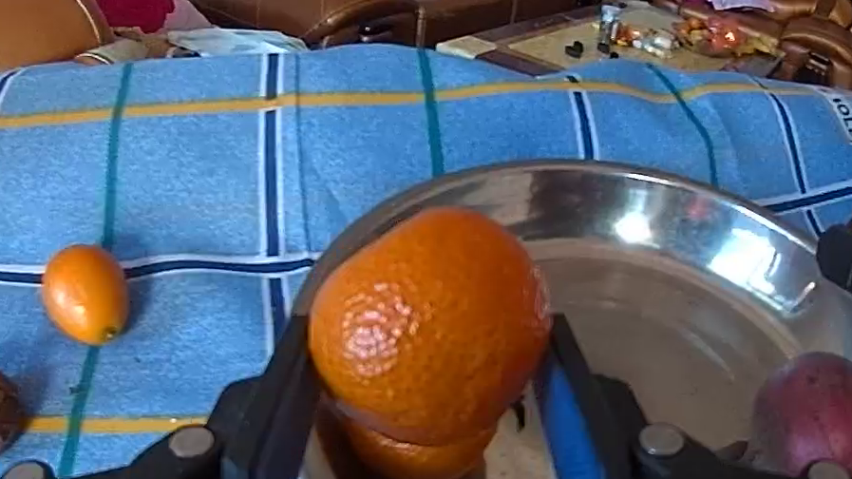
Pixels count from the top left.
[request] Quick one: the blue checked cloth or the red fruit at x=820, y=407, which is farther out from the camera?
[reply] the blue checked cloth
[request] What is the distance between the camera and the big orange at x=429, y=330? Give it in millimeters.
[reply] 91 millimeters
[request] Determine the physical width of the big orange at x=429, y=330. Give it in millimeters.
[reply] 42 millimeters
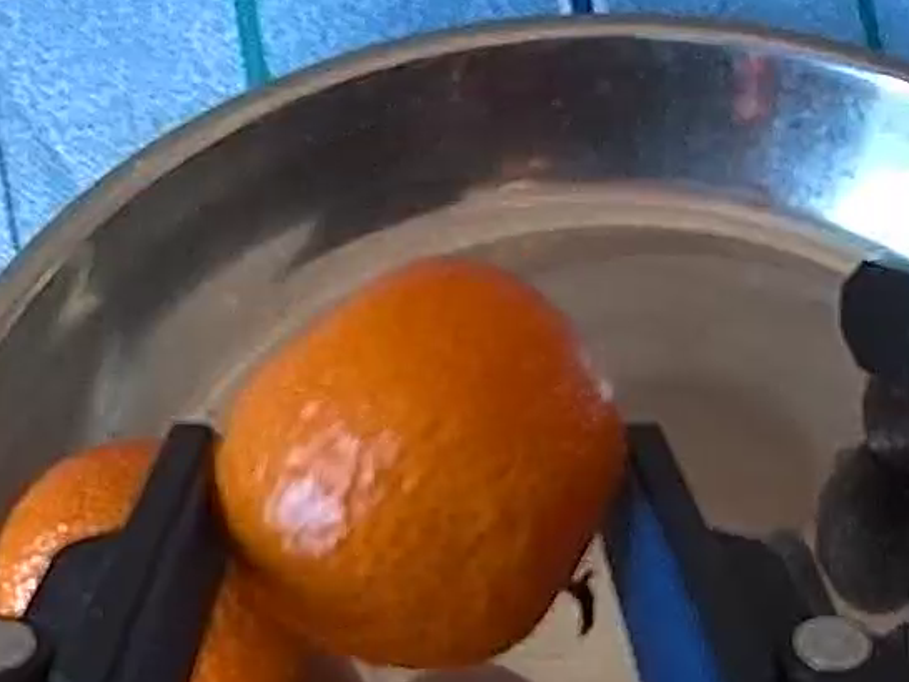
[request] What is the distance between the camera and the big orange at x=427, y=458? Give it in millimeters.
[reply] 92 millimeters
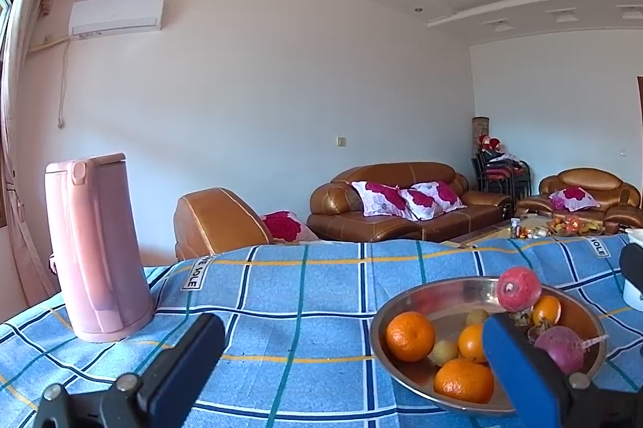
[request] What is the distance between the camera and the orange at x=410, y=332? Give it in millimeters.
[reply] 266 millimeters
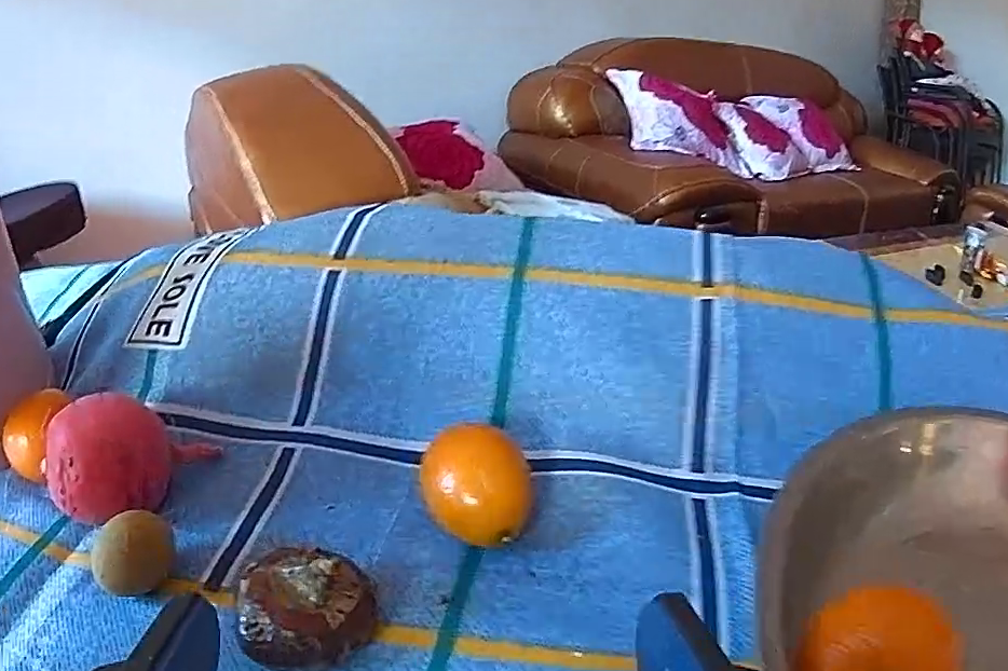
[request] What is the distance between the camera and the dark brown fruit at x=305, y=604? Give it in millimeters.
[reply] 174 millimeters
